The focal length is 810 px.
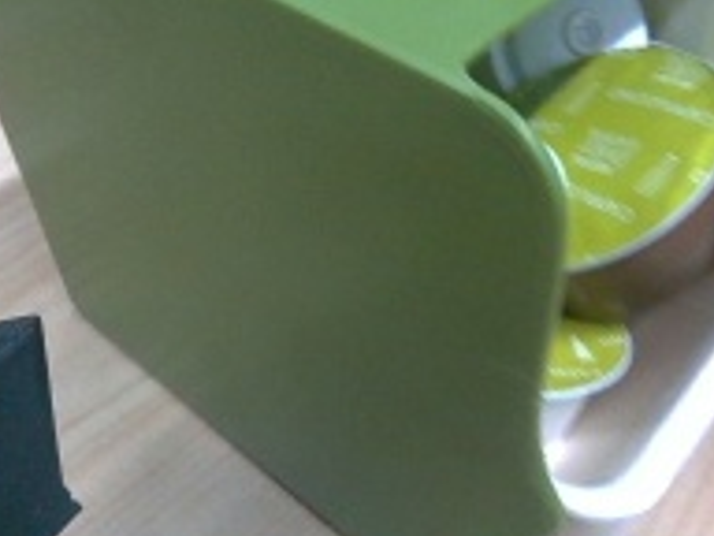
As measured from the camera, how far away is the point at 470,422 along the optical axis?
0.12 metres

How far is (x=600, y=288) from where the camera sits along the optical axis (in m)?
0.15

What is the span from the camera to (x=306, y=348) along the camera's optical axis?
14.4 cm

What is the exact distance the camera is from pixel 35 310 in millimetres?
231

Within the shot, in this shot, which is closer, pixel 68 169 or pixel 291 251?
pixel 291 251

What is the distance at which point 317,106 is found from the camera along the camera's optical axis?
4.10 inches

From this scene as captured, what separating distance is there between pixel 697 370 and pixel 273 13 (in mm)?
98

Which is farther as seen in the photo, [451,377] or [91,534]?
[91,534]

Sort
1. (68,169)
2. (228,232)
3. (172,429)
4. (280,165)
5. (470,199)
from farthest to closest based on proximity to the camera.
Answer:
1. (172,429)
2. (68,169)
3. (228,232)
4. (280,165)
5. (470,199)

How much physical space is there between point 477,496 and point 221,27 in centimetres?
8.3

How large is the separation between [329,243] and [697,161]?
0.07m

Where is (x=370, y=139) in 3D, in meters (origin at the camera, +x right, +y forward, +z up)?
(0.002, 0.101, 0.016)

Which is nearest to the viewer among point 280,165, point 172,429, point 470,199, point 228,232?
point 470,199

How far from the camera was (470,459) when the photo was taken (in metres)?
0.13

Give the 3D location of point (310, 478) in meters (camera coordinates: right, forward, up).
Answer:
(-0.010, 0.179, -0.047)

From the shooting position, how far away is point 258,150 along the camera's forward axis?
11.9 cm

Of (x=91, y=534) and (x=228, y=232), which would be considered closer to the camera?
(x=228, y=232)

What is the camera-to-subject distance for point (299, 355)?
14.8cm

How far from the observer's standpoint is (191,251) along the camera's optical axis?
0.506 feet

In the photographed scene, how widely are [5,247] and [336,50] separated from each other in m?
0.19

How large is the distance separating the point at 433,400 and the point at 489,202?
4.2cm

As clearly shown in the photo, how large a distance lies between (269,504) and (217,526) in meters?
0.01

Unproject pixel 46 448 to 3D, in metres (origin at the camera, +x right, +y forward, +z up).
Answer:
(-0.033, 0.085, -0.019)
